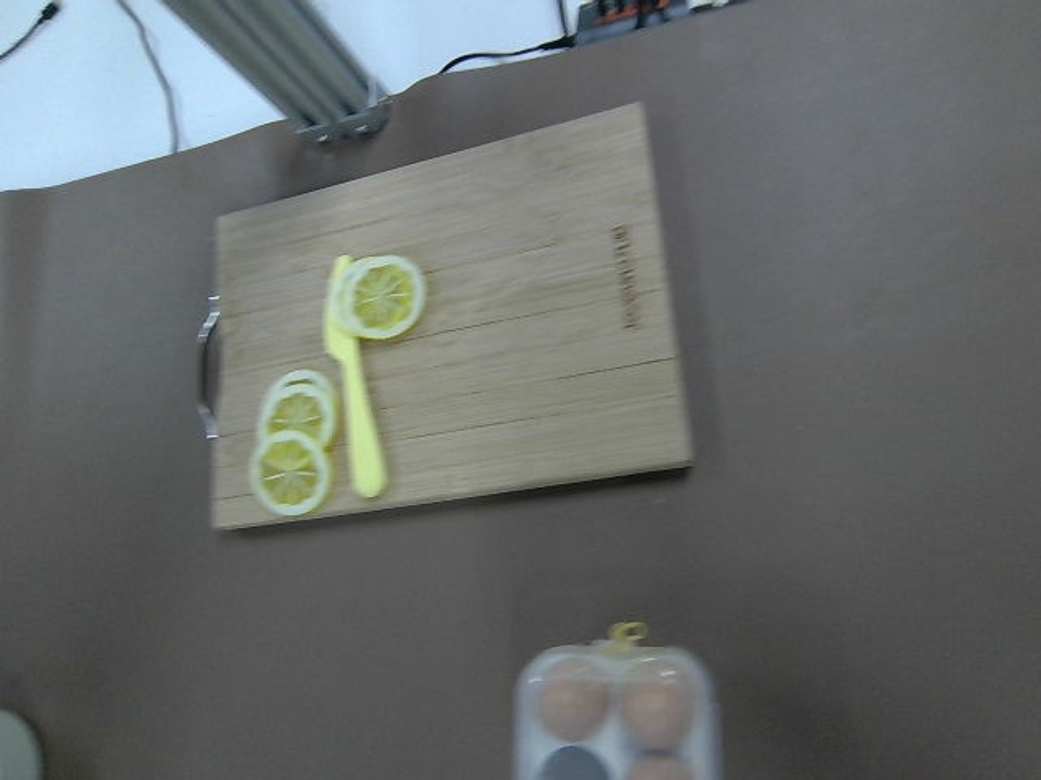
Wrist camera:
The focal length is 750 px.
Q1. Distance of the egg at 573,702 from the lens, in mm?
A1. Roughly 389 millimetres

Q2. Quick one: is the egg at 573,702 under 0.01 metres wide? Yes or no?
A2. No

